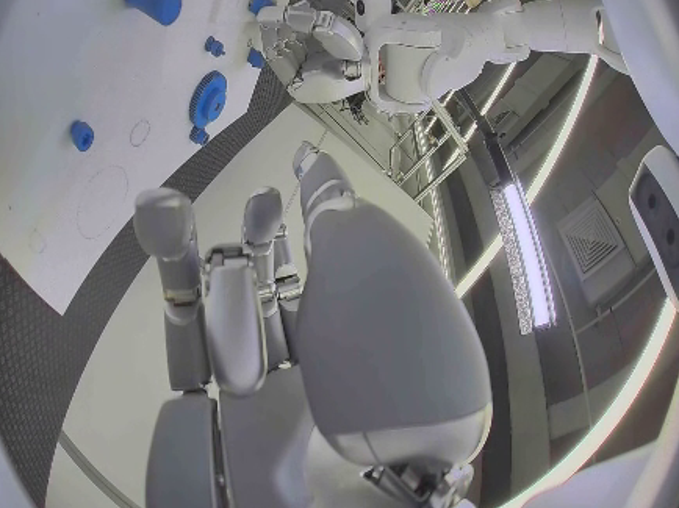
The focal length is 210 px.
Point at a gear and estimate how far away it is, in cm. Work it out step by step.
Position in the image: (208, 102)
Edges: (197, 127), (219, 74)
Span in the image = sqrt((219 - 197)^2 + (127 - 74)^2) = 57 px
Real span: about 6.1 cm
Distance = focal length * real span / span in the image = 210 * 6.1 / 57 = 22.5 cm
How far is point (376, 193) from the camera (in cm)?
122.8
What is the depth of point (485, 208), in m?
2.19
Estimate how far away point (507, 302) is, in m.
1.82
